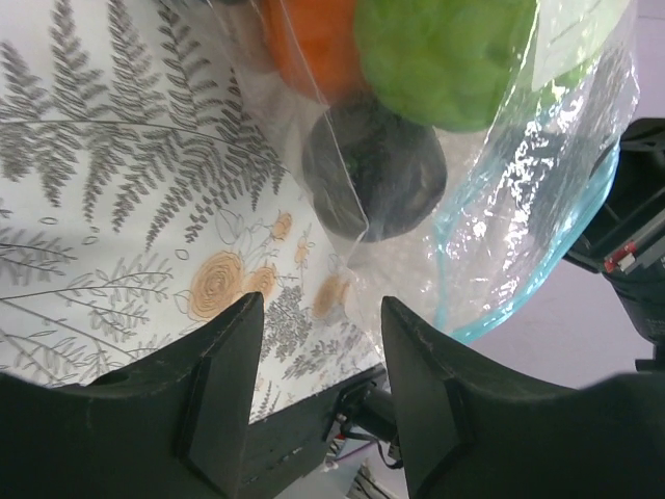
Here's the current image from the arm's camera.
[request] Please estimate how far the dark plum near <379, 172> lies ahead of the gripper tips along its pointing axis. (in inches) Leave out the unit.
[reply] 1.3
[request] Looking at this frame, should the TCP go left to align with the dark plum near <379, 172>? Write 1 for yes and 0 for no.
[reply] 0
